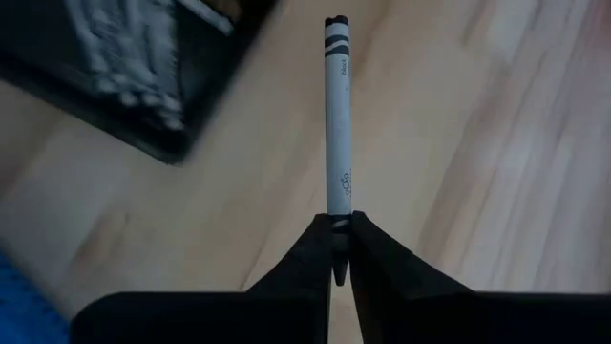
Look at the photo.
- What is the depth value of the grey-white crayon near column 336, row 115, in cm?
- Estimated at 9.8 cm.
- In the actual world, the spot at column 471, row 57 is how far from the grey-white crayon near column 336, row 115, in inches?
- Close to 9.6 in.
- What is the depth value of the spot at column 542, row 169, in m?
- The depth is 0.312 m.
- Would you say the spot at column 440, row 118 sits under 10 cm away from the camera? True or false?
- False
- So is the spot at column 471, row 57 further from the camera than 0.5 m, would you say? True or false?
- False
